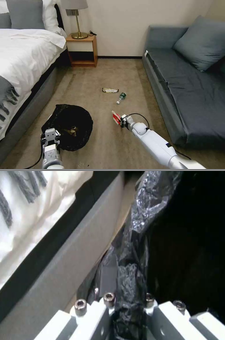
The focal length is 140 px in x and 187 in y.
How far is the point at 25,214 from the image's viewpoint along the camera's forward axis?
33.9 cm

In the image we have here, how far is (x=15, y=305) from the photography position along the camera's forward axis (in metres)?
0.37

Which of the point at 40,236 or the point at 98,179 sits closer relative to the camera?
the point at 40,236

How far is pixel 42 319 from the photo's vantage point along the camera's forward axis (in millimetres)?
459

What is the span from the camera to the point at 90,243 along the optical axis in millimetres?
628

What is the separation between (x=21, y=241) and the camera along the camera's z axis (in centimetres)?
34.8

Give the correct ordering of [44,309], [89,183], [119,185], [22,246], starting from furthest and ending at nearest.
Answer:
1. [119,185]
2. [89,183]
3. [44,309]
4. [22,246]

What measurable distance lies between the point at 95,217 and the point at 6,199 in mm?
388

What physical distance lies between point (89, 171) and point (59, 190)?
0.626ft

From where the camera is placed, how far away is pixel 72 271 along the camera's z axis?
1.805 ft

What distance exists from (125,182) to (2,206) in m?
1.20

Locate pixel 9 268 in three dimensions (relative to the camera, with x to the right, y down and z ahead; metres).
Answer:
(-0.244, 0.024, 0.325)

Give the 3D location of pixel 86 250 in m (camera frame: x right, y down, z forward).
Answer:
(-0.114, -0.014, 0.609)

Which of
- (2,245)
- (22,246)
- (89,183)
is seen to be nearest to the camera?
(2,245)

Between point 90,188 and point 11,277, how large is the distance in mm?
432

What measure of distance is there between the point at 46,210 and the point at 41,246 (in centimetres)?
8.6

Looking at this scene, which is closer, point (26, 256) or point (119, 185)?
point (26, 256)

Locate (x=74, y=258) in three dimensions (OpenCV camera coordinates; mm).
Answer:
(-149, 10, 555)

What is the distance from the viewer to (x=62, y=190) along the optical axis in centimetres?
45.6

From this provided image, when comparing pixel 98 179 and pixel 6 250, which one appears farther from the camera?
pixel 98 179

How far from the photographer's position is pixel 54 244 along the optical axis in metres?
0.48

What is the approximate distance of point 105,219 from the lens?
73.1cm

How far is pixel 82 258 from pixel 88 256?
0.04 meters
